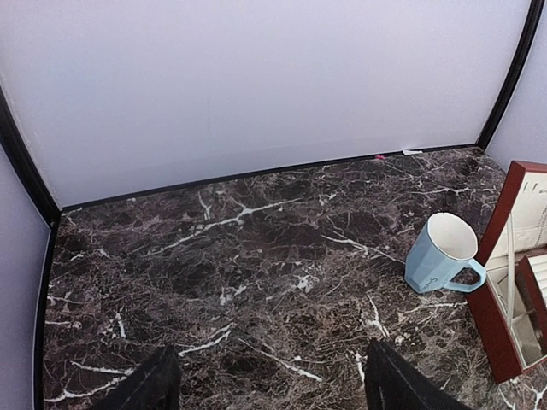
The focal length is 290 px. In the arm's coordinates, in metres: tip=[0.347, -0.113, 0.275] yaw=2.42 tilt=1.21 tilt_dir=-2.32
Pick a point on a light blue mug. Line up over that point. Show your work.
Light blue mug: pixel (432, 264)
Spot straight below the gripper: below the picture
Gap right in the picture ~ 0.223 m
Gap up in the picture ~ 0.156 m
Picture right, in the arm's axes = (cos(yaw), sin(yaw)) = (cos(2.42), sin(2.42)) = (-0.751, 0.661)
Picture up, in the arm's axes = (-sin(yaw), cos(yaw)) = (-0.661, -0.751)
Move = gap right * picture right + gap up * picture up = 0.223 * (-0.751, 0.661) + 0.156 * (-0.661, -0.751) = (-0.271, 0.030) m
New position = tip + move = (0.347, -0.113) + (-0.271, 0.030) = (0.076, -0.083) m
Distance to move = sqrt((-0.271)**2 + 0.030**2) = 0.273 m
Lined up already (within 0.02 m)? 0.273 >= 0.02, so no
